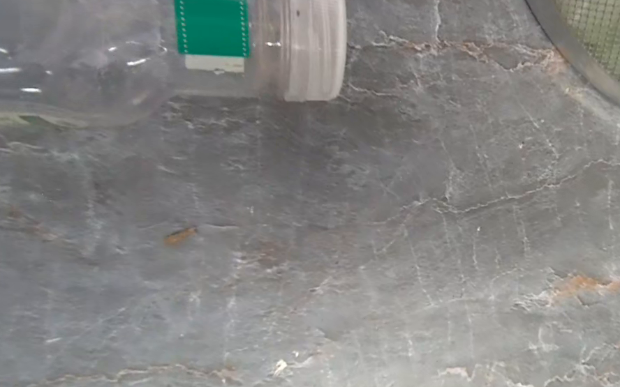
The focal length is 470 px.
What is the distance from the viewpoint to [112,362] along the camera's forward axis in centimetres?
18.8

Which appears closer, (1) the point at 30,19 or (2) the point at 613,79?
(1) the point at 30,19

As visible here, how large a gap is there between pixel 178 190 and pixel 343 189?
0.191ft

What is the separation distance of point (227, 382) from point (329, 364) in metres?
0.036

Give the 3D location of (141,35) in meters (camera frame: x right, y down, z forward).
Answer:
(-0.042, -0.040, 0.148)

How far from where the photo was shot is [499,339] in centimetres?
18.9

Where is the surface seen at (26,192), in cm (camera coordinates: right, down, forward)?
(-8.8, 0.0, 19.0)

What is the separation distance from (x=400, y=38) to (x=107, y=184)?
11.7 centimetres

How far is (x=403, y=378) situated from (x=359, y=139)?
0.093m

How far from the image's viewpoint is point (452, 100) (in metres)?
0.192

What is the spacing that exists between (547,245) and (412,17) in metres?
0.109

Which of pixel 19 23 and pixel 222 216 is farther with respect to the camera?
pixel 222 216

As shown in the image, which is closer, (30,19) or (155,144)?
(30,19)

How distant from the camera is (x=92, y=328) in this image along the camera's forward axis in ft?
0.619

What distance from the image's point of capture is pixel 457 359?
18.9 centimetres

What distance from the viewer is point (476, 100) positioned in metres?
0.192

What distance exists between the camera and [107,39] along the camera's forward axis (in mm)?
146

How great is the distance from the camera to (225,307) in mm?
189

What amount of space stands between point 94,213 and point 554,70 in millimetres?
187

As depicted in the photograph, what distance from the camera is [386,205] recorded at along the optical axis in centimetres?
19.1

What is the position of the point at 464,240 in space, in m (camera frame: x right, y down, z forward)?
(0.065, 0.019, 0.190)
